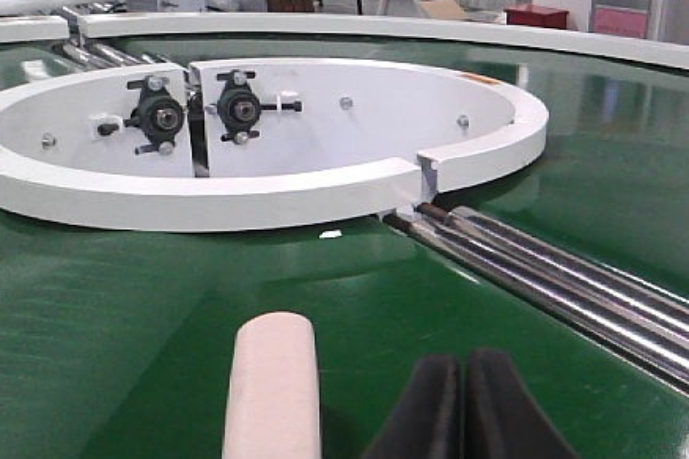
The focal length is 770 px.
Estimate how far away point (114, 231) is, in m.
0.620
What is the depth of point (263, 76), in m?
1.134
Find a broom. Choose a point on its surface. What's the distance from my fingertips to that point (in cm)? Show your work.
Where the fingertips would meet: at (456, 407), depth ≈ 12.0 cm
Broom: at (271, 437), depth ≈ 30.2 cm
Ahead = object depth - fingertip depth = 30.2 - 12.0 = 18.2 cm
Right of the fingertips ≈ -7.2 cm
Down from the fingertips ≈ 5.7 cm
Distance = √(ahead² + right² + down²) = √(18.2² + (-7.2)² + 5.7²) = 20.4 cm
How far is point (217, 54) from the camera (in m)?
1.428
